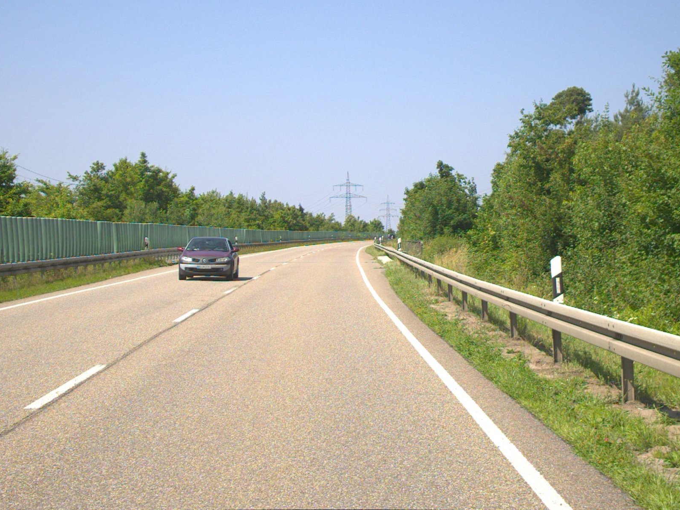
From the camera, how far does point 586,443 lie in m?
10.5

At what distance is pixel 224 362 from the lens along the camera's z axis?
16.7 m

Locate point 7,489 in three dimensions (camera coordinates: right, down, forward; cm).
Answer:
(-196, 137, 856)

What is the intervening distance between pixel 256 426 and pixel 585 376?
4743mm

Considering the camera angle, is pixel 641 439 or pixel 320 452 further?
pixel 641 439

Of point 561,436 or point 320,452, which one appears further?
point 561,436

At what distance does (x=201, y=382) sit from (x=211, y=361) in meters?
2.36

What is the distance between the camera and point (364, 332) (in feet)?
71.6

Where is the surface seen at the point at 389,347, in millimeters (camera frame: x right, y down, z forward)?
(656, 1211, 19133)

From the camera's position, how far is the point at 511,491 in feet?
28.2

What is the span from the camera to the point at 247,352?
18257 mm

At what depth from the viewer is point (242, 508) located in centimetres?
796

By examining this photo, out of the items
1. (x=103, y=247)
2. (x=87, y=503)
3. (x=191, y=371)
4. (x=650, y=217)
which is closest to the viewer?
(x=87, y=503)

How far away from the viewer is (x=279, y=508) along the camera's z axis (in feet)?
26.6

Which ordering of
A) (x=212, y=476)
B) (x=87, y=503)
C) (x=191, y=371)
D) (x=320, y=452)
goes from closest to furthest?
(x=87, y=503)
(x=212, y=476)
(x=320, y=452)
(x=191, y=371)

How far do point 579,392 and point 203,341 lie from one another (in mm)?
7321

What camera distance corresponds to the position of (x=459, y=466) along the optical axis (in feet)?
31.0

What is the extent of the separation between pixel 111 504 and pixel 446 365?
877 centimetres

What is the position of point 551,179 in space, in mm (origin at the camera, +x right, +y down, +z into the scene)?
(6865, -2452, 47372)

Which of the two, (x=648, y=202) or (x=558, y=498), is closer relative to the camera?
(x=558, y=498)

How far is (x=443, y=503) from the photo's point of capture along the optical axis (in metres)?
8.25

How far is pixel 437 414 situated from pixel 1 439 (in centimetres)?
367

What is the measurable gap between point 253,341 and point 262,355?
7.07 ft
